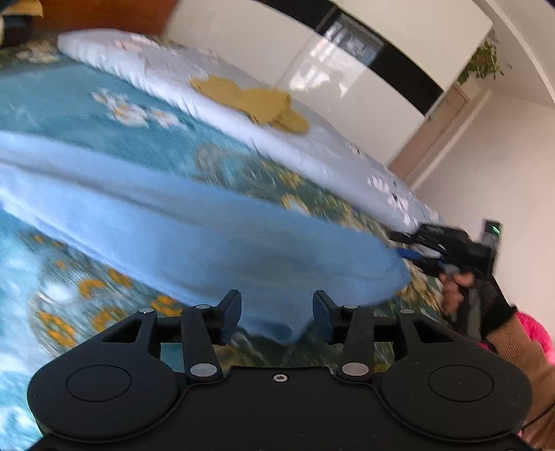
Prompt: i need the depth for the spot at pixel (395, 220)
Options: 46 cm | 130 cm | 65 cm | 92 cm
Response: 65 cm

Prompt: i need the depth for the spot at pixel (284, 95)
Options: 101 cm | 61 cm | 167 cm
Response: 61 cm

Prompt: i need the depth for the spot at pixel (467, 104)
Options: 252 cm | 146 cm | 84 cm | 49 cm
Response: 252 cm

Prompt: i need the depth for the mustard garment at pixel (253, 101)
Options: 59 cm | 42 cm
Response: 59 cm

